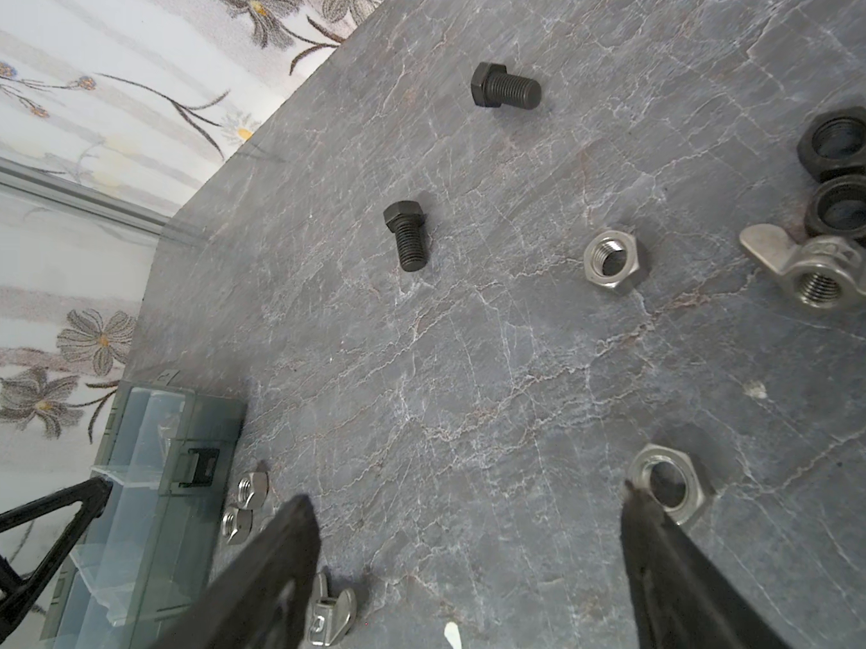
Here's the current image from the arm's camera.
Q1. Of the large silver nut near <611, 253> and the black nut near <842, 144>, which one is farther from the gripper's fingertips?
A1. the black nut

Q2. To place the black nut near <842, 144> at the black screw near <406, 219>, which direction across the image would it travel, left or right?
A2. left

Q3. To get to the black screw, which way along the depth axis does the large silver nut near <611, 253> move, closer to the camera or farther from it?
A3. farther

